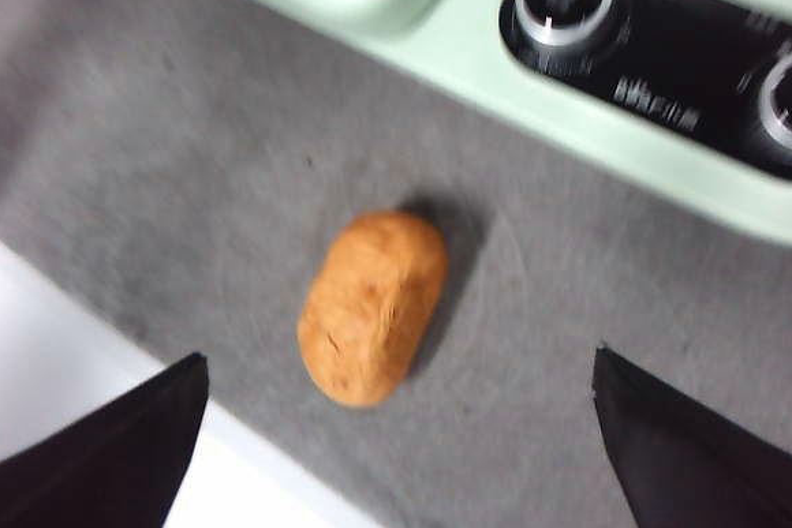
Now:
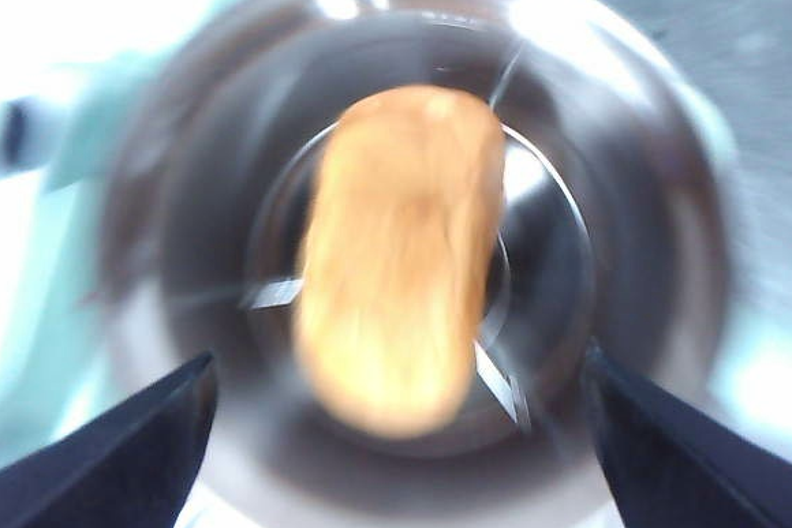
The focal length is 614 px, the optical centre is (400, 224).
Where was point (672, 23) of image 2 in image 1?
out of view
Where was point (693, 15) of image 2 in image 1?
out of view
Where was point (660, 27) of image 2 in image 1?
out of view
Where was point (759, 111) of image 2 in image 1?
out of view
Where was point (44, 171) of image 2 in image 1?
out of view
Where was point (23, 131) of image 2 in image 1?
out of view
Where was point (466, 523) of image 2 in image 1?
out of view
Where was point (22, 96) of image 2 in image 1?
out of view
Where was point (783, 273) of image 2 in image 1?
out of view
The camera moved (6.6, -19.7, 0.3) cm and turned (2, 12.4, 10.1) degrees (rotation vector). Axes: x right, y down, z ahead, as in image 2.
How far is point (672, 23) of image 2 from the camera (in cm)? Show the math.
Match in image 1: out of view, so can't triangulate
Estimated depth ≈ 26.5 cm
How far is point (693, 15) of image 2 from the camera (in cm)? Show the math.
Match in image 1: out of view, so can't triangulate
Estimated depth ≈ 26.4 cm
